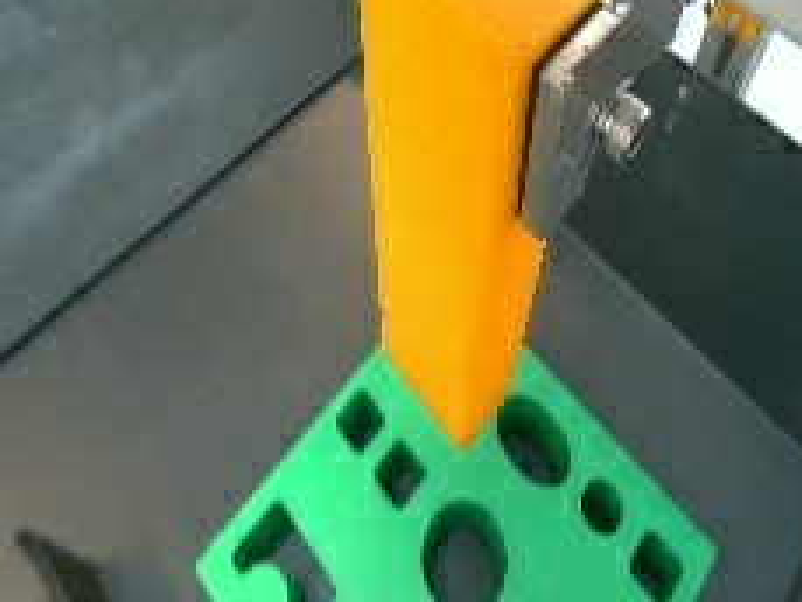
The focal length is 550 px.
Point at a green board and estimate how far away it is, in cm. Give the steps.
Location: (379, 551)
Opposite edges: (232, 518), (688, 518)
Size in the image = 688 − 232 = 456 px
Real size ≈ 28.8 cm
Distance from the camera = focal length × real size / size in the image = 550 × 28.8 / 456 = 34.7 cm
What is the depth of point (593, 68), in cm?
10.2
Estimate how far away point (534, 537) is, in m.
0.338
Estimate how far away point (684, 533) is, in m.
0.337
